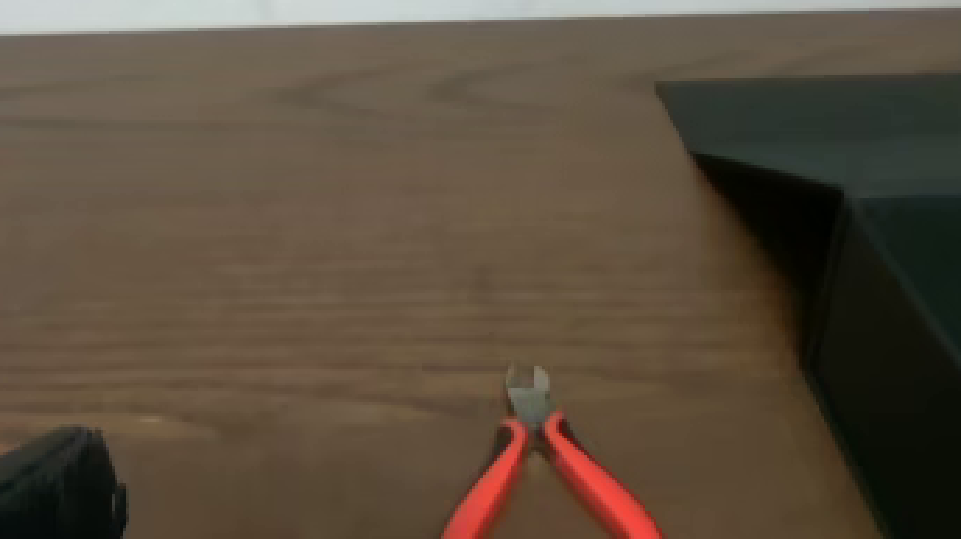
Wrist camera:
If I wanted my jaws lined up with the pliers at (534,428), how far would I slide sideways? -> 0.9 centimeters left
From the tips of the fingers, how far forward along the approach axis is the pliers at (534,428)? -> 17.2 centimeters
